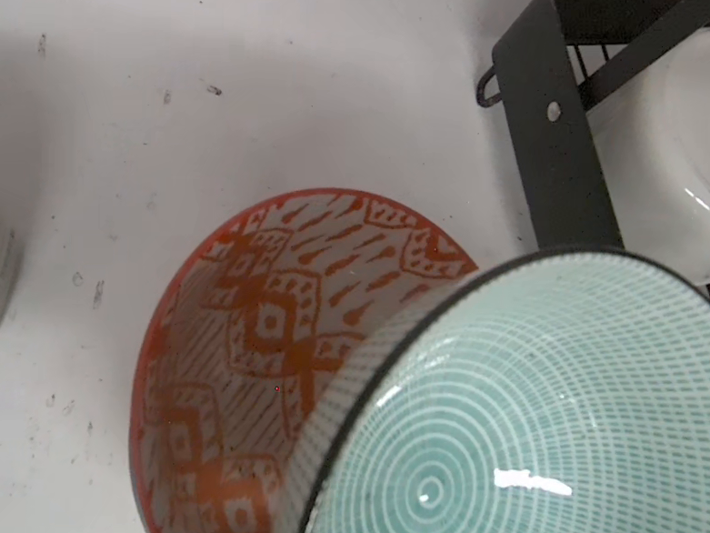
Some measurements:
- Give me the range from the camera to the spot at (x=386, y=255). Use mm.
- 199 millimetres.
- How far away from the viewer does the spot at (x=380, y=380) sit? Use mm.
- 96 millimetres.
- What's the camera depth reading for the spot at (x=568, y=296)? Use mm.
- 133 millimetres.
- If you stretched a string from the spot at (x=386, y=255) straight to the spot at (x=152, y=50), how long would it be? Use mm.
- 173 millimetres.
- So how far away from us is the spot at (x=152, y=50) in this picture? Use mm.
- 291 millimetres.
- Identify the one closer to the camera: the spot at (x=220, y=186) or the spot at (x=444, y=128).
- The spot at (x=220, y=186).
